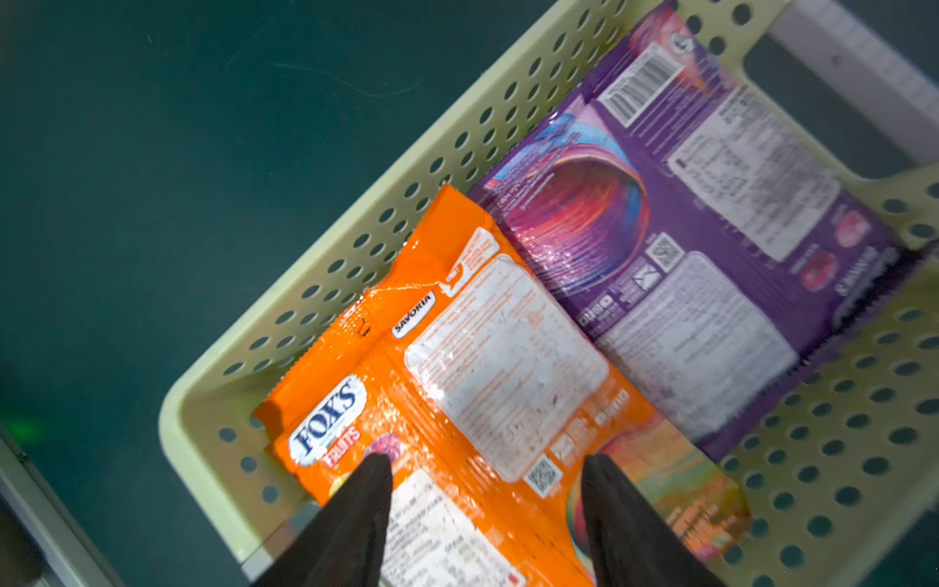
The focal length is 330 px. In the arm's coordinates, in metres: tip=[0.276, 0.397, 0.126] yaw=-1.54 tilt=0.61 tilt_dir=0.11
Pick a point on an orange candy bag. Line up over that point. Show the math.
Orange candy bag: pixel (457, 355)
Spot straight below the gripper: (486, 437)
Error right in the picture ≈ -0.011 m
Error up in the picture ≈ 0.030 m
Picture right, in the arm's axes = (cos(yaw), sin(yaw)) = (cos(-1.54), sin(-1.54)) = (0.031, -1.000)
Picture up, in the arm's axes = (-sin(yaw), cos(yaw)) = (1.000, 0.031)
Move = error right · picture right + error up · picture up = -0.011 · (0.031, -1.000) + 0.030 · (1.000, 0.031) = (0.030, 0.012) m
Goal = tip + move = (0.276, 0.397) + (0.030, 0.012) = (0.306, 0.409) m
Distance to move = √(0.030² + 0.012²) = 0.032 m
Already lined up (within 0.02 m)? 0.032 ≥ 0.02, so no
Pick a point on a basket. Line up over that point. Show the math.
Basket: pixel (326, 283)
Spot straight below the gripper: (486, 437)
Error right in the picture ≈ -0.067 m
Error up in the picture ≈ 0.058 m
Picture right, in the arm's axes = (cos(yaw), sin(yaw)) = (cos(-1.54), sin(-1.54)) = (0.031, -1.000)
Picture up, in the arm's axes = (-sin(yaw), cos(yaw)) = (1.000, 0.031)
Move = error right · picture right + error up · picture up = -0.067 · (0.031, -1.000) + 0.058 · (1.000, 0.031) = (0.056, 0.069) m
Goal = tip + move = (0.276, 0.397) + (0.056, 0.069) = (0.332, 0.466) m
Distance to move = √(0.056² + 0.069²) = 0.089 m
Already lined up (within 0.02 m)? 0.089 ≥ 0.02, so no
